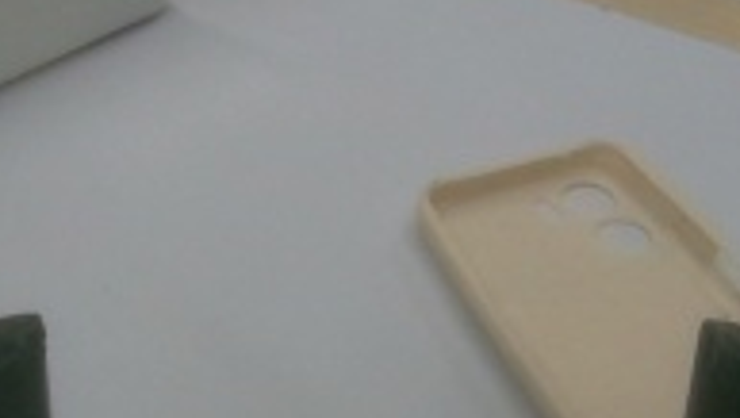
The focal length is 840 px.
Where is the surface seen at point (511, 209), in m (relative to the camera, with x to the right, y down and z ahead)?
(0.048, 0.001, 0.295)

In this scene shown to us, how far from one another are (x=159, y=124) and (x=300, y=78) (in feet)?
0.212

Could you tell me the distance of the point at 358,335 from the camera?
0.818ft

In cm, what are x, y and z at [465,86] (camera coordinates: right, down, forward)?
(3.8, -5.0, 35.7)

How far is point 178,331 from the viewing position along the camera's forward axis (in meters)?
0.250

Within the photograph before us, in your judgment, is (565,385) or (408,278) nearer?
(565,385)

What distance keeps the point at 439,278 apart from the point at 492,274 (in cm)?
1.7

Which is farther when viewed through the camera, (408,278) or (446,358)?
(408,278)

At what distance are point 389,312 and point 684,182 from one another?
12.3 cm

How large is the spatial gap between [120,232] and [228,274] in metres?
0.045

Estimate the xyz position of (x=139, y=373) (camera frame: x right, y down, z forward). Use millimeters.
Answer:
(-68, 48, 236)

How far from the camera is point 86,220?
0.949 feet

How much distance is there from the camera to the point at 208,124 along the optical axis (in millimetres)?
334

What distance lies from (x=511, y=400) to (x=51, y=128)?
0.213 meters

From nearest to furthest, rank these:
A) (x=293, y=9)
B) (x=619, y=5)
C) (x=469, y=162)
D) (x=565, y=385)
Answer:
(x=565, y=385), (x=469, y=162), (x=293, y=9), (x=619, y=5)

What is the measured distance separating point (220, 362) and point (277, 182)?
0.284ft

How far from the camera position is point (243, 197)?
0.299 metres

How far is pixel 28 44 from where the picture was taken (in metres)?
0.351

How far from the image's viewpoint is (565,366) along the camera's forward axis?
24.1cm

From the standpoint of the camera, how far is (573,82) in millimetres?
359

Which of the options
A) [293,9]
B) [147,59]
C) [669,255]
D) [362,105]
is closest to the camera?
[669,255]

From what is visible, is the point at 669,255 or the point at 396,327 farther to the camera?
the point at 669,255

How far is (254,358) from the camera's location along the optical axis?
0.792 feet
